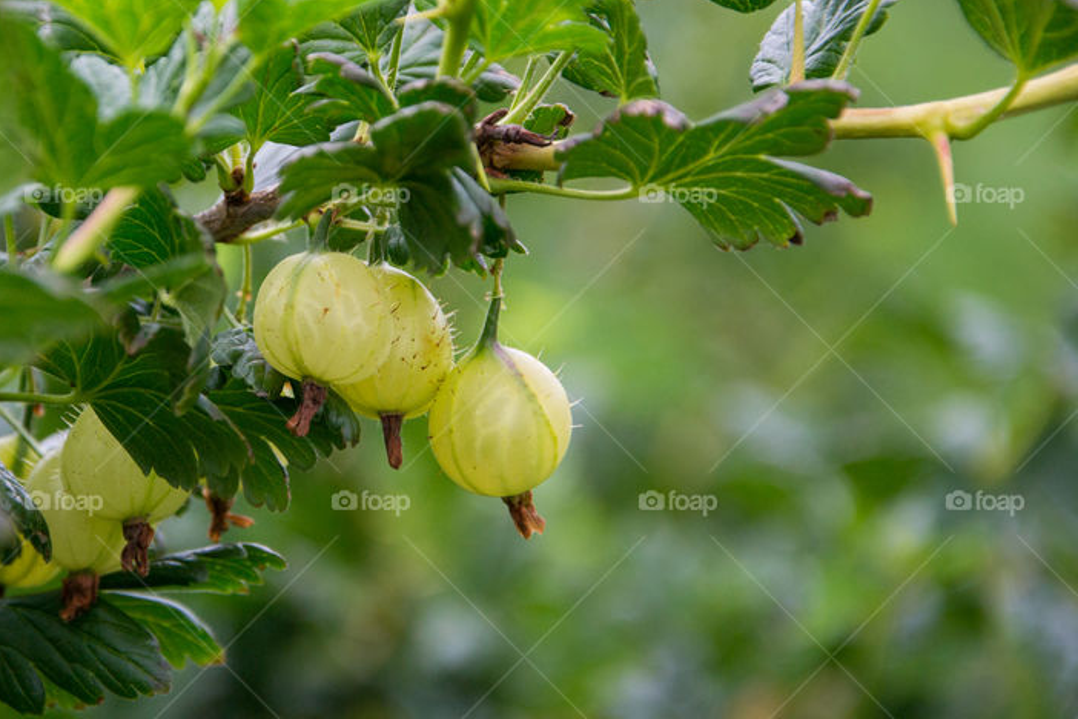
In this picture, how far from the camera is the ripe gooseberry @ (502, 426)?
Around 21.0cm.

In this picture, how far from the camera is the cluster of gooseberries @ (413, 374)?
Around 20.8cm.

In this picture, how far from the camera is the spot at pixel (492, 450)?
Around 21.0cm.

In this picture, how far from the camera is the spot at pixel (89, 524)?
Around 21.7cm.

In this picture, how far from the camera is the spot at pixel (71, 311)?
Around 14.9cm.

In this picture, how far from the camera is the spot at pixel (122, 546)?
Around 22.5cm.

